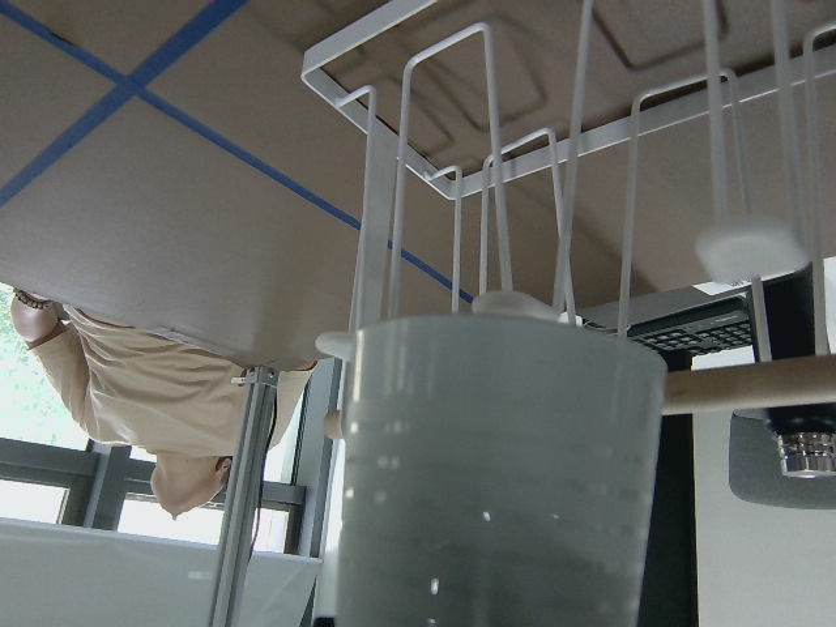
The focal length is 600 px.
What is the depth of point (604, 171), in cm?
36.7
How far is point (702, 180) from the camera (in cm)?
36.9
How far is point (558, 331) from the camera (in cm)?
11.1
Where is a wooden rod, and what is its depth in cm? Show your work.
Position in the image: (800, 379)
Edges: (747, 365), (750, 407)
Size in the image = sqrt((750 - 747)^2 + (407 - 365)^2) = 42 px
Physical size: about 1.2 cm
Depth = focal length * physical size / size in the image = 600 * 1.2 / 42 = 17.1 cm
